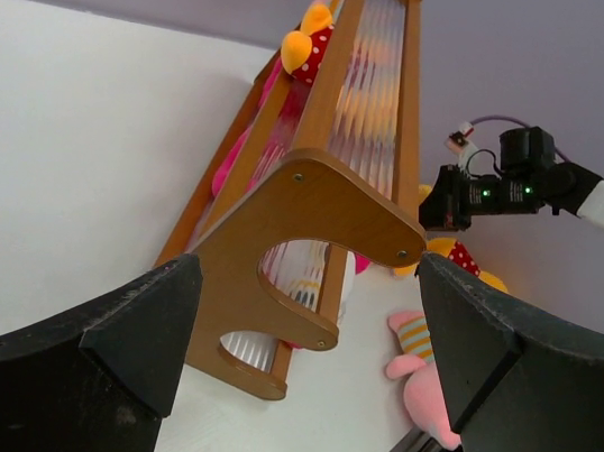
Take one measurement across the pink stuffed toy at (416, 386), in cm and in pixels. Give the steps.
True span ~ 17.7 cm
Edges: (395, 313), (431, 436)
Apparent span = sqrt((431 - 395)**2 + (436 - 313)**2) = 128 px
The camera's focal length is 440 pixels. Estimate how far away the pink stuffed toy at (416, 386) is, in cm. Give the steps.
Depth = focal length * true span / apparent span = 440 * 17.7 / 128 = 60.8 cm
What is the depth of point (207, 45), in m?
0.728
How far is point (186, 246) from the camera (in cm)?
49.1
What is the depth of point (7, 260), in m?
0.388
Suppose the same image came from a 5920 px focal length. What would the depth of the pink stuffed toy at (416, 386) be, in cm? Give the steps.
Depth = focal length * true span / apparent span = 5920 * 17.7 / 128 = 818.6 cm
